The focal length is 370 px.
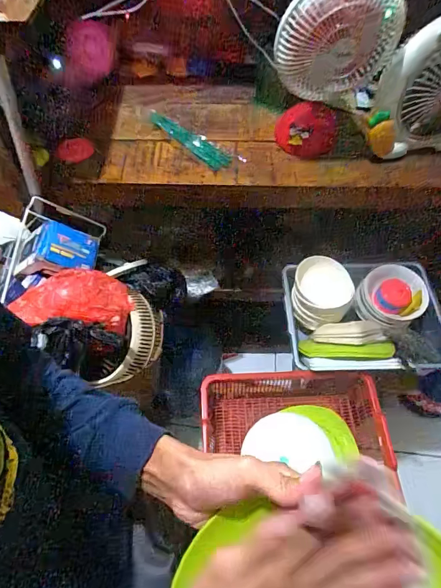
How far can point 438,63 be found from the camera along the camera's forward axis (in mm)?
705

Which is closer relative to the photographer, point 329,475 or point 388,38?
point 329,475

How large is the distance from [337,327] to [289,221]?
0.287 m

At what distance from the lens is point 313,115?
0.801 meters

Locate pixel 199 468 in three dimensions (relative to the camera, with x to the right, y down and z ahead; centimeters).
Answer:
(-1.6, 13.2, 28.3)

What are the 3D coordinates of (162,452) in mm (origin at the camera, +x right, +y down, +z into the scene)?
(-47, 127, 300)

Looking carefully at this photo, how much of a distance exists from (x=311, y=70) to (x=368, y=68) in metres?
0.103

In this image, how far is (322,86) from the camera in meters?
0.735

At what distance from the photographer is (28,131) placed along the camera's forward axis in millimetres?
730

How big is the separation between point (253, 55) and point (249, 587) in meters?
0.876

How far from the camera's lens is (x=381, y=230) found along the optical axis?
101.4 centimetres

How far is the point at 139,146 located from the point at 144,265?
26.7cm

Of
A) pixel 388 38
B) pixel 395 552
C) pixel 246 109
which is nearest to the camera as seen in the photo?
pixel 395 552

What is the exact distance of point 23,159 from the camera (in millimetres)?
752

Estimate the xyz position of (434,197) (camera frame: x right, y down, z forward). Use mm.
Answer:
(533, -240, 933)

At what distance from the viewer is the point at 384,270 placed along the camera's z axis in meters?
0.979

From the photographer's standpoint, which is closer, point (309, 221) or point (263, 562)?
point (263, 562)

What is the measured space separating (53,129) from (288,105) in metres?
0.483

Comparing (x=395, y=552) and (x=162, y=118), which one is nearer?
(x=395, y=552)

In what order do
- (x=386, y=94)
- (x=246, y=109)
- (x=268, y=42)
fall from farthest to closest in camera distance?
1. (x=246, y=109)
2. (x=386, y=94)
3. (x=268, y=42)

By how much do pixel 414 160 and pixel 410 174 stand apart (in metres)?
0.035

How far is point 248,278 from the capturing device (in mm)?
1077

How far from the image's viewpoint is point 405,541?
24.2cm
